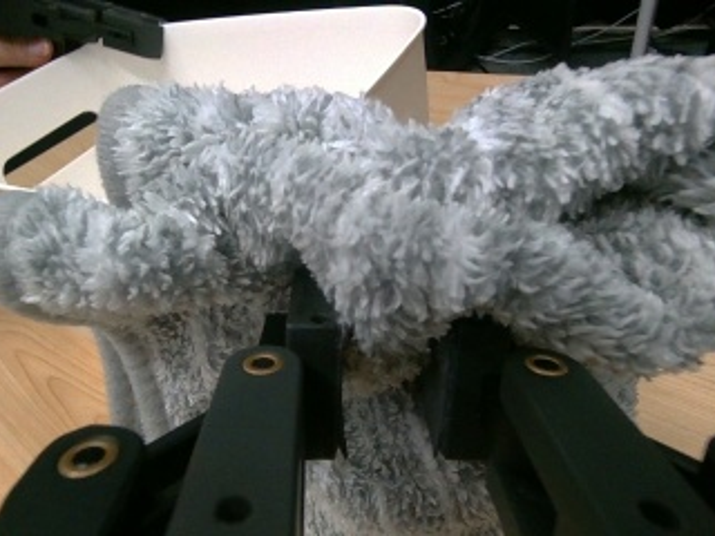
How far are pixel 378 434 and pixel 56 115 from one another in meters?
0.34

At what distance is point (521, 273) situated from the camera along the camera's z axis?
0.232ft

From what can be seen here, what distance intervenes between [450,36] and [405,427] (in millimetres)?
1969

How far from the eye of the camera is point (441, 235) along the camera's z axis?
0.07 m

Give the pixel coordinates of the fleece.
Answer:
(414, 202)

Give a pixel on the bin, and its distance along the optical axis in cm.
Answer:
[302, 43], 29.6 cm

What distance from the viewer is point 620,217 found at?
0.08 metres

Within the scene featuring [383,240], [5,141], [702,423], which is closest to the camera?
[383,240]

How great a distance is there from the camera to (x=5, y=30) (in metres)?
0.30

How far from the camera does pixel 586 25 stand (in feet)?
5.92

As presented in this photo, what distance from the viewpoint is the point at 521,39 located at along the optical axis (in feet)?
6.65

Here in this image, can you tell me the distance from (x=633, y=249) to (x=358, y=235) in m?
0.05

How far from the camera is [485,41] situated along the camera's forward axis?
1.99m

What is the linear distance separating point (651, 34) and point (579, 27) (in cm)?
27.0

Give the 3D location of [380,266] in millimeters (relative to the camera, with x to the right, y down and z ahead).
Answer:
(3, 0, 70)

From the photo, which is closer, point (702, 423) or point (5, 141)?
point (702, 423)

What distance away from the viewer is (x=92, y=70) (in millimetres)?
332

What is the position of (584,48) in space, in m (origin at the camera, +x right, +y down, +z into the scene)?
(0.832, -0.811, 1.832)

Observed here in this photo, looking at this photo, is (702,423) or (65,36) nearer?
(702,423)
